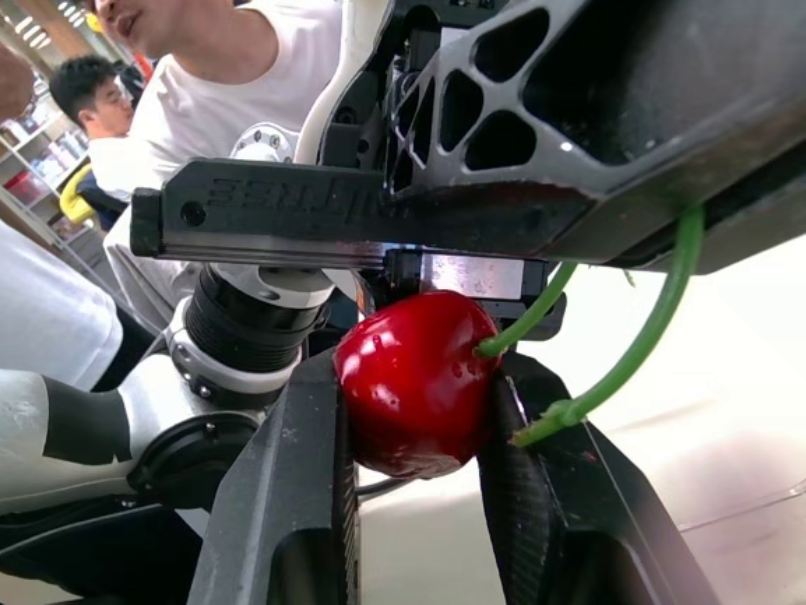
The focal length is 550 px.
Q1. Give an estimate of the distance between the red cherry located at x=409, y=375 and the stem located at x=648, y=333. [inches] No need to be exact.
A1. 1 inch

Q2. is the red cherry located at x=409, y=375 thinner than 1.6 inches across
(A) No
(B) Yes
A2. (B) Yes

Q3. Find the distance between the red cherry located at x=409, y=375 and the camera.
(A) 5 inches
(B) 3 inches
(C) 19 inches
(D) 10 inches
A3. (B) 3 inches

